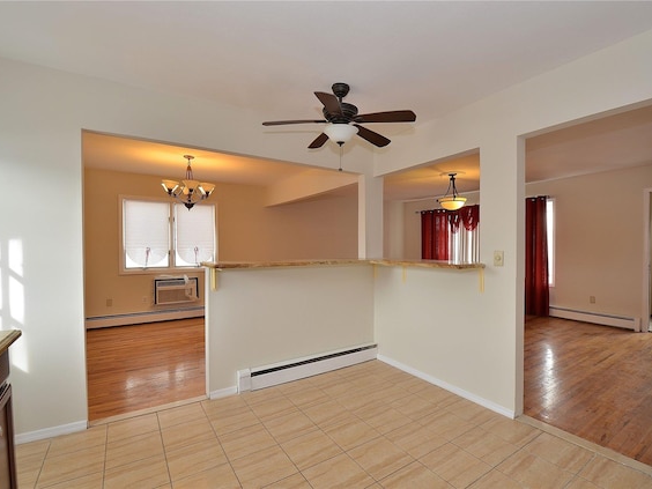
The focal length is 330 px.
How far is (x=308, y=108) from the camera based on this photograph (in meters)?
2.96

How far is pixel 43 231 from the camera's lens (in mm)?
2324

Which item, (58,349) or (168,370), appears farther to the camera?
(168,370)

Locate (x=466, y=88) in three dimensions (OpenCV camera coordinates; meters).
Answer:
(1.11, -1.23, 2.56)

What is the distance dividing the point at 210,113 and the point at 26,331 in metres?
2.10

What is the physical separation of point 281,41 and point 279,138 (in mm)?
1306

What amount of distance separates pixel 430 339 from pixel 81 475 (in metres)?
2.75

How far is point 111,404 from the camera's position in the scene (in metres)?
2.82

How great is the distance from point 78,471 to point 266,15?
2801mm

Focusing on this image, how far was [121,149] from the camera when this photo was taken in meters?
4.14

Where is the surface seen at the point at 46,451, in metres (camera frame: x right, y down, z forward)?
(-1.79, 1.33, 2.18)

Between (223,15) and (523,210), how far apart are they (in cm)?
241

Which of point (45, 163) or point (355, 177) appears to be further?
point (355, 177)

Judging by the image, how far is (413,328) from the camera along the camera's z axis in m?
3.35

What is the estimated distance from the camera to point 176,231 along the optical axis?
5.99m

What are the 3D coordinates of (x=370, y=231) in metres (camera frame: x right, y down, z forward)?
(0.54, -0.15, 3.90)

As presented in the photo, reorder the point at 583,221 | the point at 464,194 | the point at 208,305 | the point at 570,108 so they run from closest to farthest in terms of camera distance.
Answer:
the point at 570,108 → the point at 208,305 → the point at 583,221 → the point at 464,194

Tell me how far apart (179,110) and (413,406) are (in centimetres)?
312

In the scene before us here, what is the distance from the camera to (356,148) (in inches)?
148

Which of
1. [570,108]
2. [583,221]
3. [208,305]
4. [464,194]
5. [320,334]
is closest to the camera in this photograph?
[570,108]

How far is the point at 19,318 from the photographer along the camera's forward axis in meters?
2.28

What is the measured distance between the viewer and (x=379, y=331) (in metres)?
3.80

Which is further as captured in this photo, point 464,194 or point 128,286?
point 464,194
